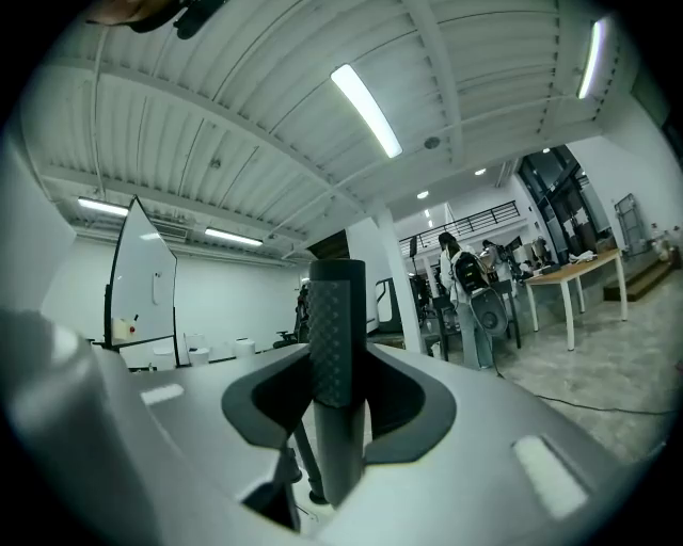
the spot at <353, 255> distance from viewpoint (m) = 3.31
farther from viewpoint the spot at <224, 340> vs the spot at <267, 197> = spot at <224, 340>
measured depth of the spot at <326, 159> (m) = 1.98
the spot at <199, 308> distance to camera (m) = 2.86
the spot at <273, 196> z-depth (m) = 2.49
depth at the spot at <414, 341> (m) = 2.19
